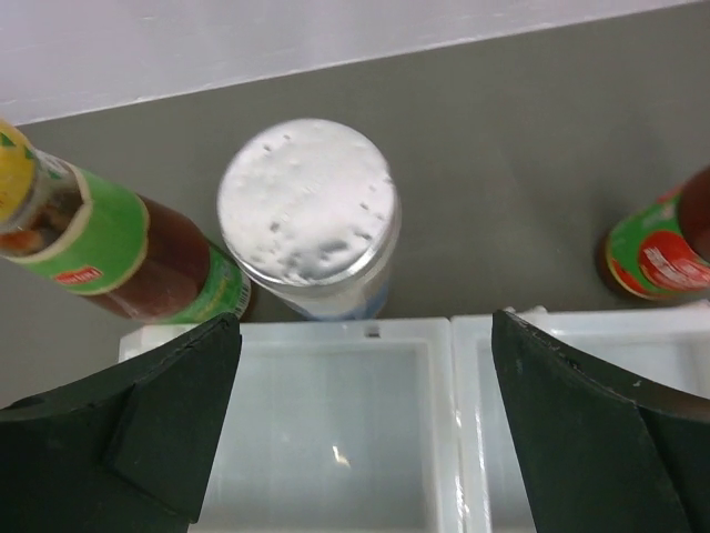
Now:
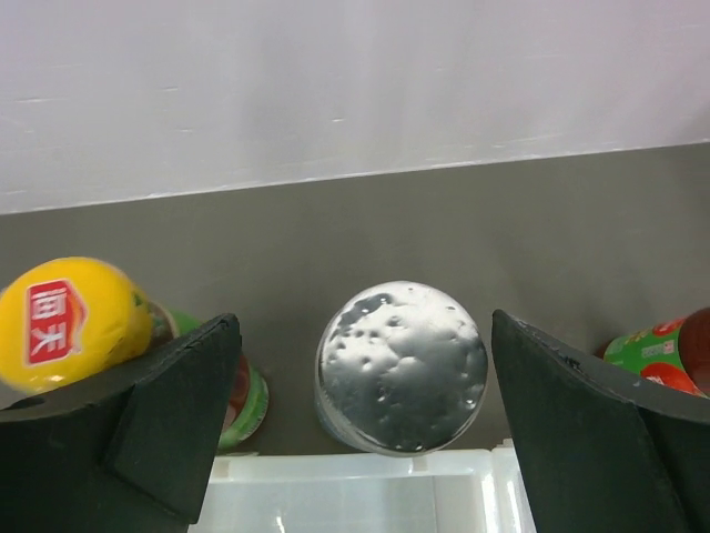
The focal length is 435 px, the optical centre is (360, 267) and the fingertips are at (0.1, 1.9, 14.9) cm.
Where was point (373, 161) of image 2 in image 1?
[361, 44]
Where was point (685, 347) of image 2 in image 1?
[684, 211]
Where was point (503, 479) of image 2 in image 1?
[461, 347]
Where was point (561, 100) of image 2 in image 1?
out of view
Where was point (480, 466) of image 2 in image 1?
[438, 335]
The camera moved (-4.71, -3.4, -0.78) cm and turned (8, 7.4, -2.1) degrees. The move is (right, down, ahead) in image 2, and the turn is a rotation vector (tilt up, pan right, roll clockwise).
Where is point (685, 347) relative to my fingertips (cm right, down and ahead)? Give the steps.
Match in image 1: (684, 211)
Lens distortion: small
Corrected for the turn = (684, 211) rotated by (-8, -7.4, 2.1) degrees = (603, 284)
Shift in x = 603 − 685 = -82 px
Pixels from centre = 603 − 360 = 243 px
Depth = (focal length × move right − pixels from centre × move ahead) ÷ shift = (435 × (-4.71) − 243 × (-0.78)) ÷ (-82) = (-2048.85 − (-189.54)) ÷ (-82) = -1859.31 ÷ (-82) = 22.7 cm
Right of the camera ≈ 17.2 cm
Down from the camera ≈ 4.2 cm
Offset = (right, down, depth) − fingertips = (17.2, 4.2, 22.7) − (0.1, 1.9, 14.9) = (17.1, 2.3, 7.8) cm
Would closing now pinch that exact spot? no
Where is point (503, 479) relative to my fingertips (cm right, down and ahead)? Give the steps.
Match in image 1: (461, 347)
Lens distortion: small
Corrected for the turn = (461, 347) rotated by (-8, -7.4, 2.1) degrees = (402, 412)
Shift in x = 402 − 503 = -101 px
Pixels from centre = 402 − 360 = 42 px
Depth = (focal length × move right − pixels from centre × move ahead) ÷ shift = (435 × (-4.71) − 42 × (-0.78)) ÷ (-101) = (-2048.85 − (-32.76)) ÷ (-101) = -2016.09 ÷ (-101) = 20.0 cm
Right of the camera ≈ 6.6 cm
Down from the camera ≈ 9.9 cm
Offset = (right, down, depth) − fingertips = (6.6, 9.9, 20.0) − (0.1, 1.9, 14.9) = (6.5, 8.0, 5.1) cm
Would closing now pinch that exact spot? no
